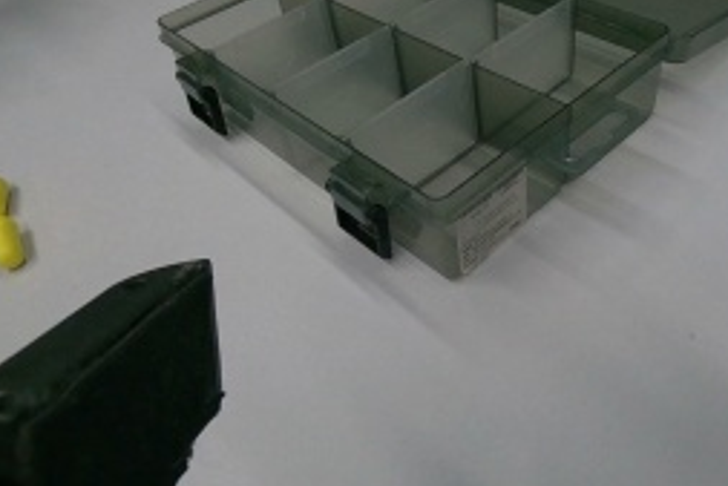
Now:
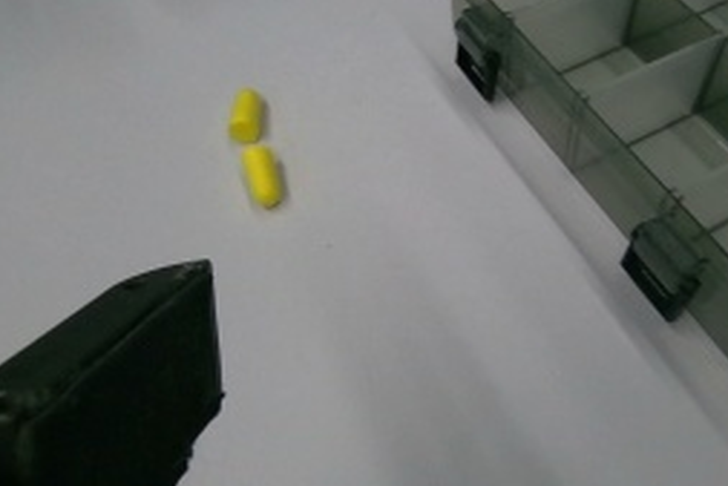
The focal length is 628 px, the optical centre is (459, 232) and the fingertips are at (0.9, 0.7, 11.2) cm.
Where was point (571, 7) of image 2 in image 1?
[269, 38]
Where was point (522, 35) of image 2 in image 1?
[223, 65]
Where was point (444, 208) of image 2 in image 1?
[185, 228]
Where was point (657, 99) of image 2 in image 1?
[357, 90]
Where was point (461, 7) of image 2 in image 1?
[178, 60]
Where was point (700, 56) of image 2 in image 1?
[378, 46]
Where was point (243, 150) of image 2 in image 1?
out of view
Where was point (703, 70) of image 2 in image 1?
[391, 59]
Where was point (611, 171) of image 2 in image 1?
[301, 142]
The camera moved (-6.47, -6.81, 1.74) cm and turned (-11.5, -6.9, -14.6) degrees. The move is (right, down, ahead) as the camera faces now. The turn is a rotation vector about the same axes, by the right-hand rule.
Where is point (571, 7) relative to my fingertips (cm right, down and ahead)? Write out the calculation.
Match in image 1: (269, 38)
Lens distortion: small
With the camera's turn undone = (269, 38) rotated by (11.5, 6.9, 14.6) degrees = (409, -140)
Parallax in x = 409 − 571 = -162 px
Pixels from centre = 409 − 459 = -50 px
Depth = (focal length × move right − pixels from centre × move ahead) ÷ parallax = (628 × (-6.47) − (-50) × 1.74) ÷ (-162) = (-4063.16 − (-87)) ÷ (-162) = -3976.16 ÷ (-162) = 24.5 cm
Right of the camera = (x − centre x) × depth ÷ focal length = (571 − 459) × 24.5 ÷ 628 = 4.4 cm
Down from the camera = (y − centre y) × depth ÷ focal length = (7 − 232) × 24.5 ÷ 628 = -8.8 cm
From the fingertips = (right, down, depth) − fingertips = (4.4, -8.8, 24.5) − (0.9, 0.7, 11.2) = (3.5, -9.5, 13.3) cm
Between the fingers? no
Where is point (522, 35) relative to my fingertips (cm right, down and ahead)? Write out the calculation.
Match in image 1: (223, 65)
Lens distortion: small
With the camera's turn undone = (223, 65) rotated by (11.5, 6.9, 14.6) degrees = (357, -119)
Parallax in x = 357 − 522 = -165 px
Pixels from centre = 357 − 459 = -102 px
Depth = (focal length × move right − pixels from centre × move ahead) ÷ parallax = (628 × (-6.47) − (-102) × 1.74) ÷ (-165) = (-4063.16 − (-177.48)) ÷ (-165) = -3885.68 ÷ (-165) = 23.5 cm
Right of the camera = (x − centre x) × depth ÷ focal length = (522 − 459) × 23.5 ÷ 628 = 2.4 cm
Down from the camera = (y − centre y) × depth ÷ focal length = (35 − 232) × 23.5 ÷ 628 = -7.4 cm
From the fingertips = (right, down, depth) − fingertips = (2.4, -7.4, 23.5) − (0.9, 0.7, 11.2) = (1.5, -8.1, 12.3) cm
Between the fingers? no
